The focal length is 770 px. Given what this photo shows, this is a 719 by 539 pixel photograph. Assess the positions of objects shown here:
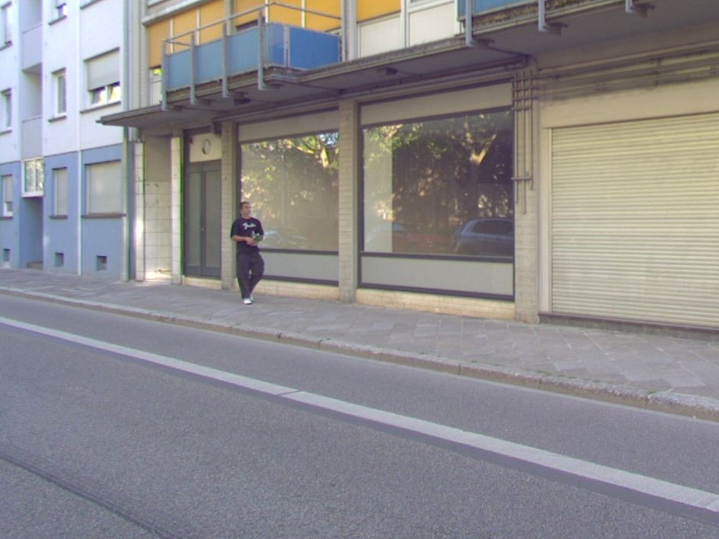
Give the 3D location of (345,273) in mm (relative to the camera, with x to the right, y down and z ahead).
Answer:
(-210, 59, 13483)

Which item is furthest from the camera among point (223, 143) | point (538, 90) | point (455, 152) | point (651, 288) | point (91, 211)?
point (91, 211)

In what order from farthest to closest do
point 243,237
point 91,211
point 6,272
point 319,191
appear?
point 6,272, point 91,211, point 319,191, point 243,237

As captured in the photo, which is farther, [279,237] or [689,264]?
[279,237]

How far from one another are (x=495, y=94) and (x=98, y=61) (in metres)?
14.4

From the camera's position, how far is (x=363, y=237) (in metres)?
13.3

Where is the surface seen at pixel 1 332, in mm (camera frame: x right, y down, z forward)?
(-5118, 853, 12575)

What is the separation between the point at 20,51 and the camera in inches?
1050

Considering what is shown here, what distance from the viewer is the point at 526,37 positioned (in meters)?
9.04

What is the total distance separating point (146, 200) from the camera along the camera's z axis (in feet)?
64.5

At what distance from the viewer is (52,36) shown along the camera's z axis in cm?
2420

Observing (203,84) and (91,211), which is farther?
(91,211)

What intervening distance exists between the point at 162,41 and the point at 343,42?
7.12m

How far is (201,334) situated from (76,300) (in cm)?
615

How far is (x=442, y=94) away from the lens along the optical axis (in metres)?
11.6

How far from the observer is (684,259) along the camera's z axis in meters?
8.53

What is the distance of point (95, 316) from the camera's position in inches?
589

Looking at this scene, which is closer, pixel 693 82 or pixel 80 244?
pixel 693 82

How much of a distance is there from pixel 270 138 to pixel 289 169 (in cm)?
191

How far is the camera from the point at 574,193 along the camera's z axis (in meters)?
9.73

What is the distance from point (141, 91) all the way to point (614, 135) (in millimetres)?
13523

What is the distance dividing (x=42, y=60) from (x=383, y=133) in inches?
607

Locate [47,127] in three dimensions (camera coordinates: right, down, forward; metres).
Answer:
(-9.02, -4.15, 24.59)
